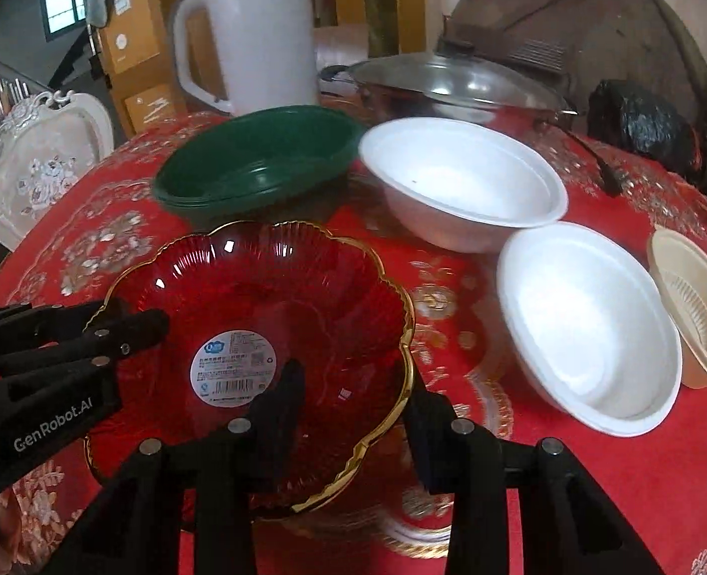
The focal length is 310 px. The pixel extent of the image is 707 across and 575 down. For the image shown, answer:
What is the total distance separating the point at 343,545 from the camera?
4.17 inches

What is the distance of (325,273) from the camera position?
0.161 m

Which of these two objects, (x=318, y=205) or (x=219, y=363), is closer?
(x=219, y=363)

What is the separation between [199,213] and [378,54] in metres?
0.878

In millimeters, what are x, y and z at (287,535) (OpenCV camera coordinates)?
(-31, 117, 109)

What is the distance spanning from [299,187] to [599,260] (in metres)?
0.193

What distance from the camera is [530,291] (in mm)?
143

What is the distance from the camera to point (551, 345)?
0.156 metres

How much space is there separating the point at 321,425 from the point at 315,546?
64 millimetres

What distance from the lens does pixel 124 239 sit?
26.2 centimetres

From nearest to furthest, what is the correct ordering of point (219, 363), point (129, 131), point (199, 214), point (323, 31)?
point (219, 363) < point (199, 214) < point (323, 31) < point (129, 131)

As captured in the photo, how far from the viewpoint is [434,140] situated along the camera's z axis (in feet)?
0.763

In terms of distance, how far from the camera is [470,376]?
0.518 feet

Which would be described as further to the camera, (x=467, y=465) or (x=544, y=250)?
(x=544, y=250)

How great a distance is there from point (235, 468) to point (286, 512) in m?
0.023

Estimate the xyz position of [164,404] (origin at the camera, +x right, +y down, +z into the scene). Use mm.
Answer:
(-91, 56, 120)

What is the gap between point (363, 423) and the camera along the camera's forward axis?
0.108 m

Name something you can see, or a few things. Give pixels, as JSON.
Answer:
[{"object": "small window", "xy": [65, 2]}, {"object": "red glass plate", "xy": [274, 328]}]
